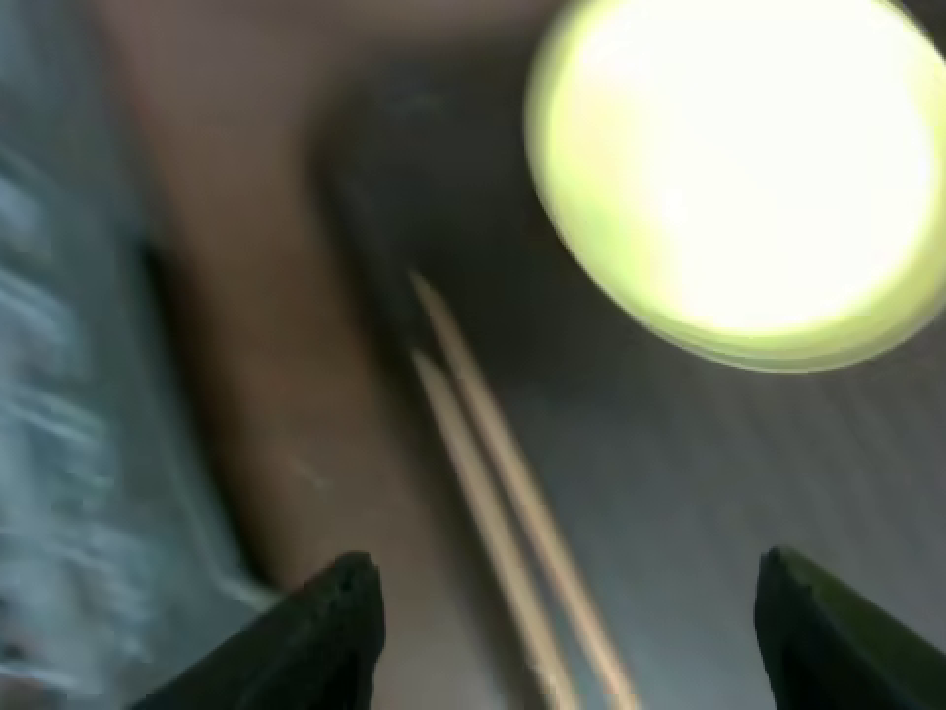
### Lateral offset, tool tip to the yellow plate near (753, 178)?
8.5 centimeters right

### Lateral offset, tool tip to the chopsticks near (483, 492)?
2.9 centimeters left

### Forward gap along the approach axis between gripper tips and the yellow plate near (753, 178)?
21.7 centimeters

### Along the line the hand is pointing, how far ahead of the fingertips does the chopsticks near (483, 492) lie?
12.9 centimeters

